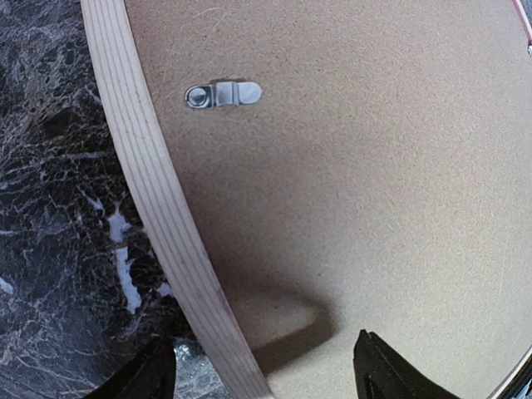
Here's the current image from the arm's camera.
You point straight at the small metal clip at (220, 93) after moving 1.5 centimetres left and 8.3 centimetres up.
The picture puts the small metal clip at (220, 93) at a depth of 8.6 centimetres.
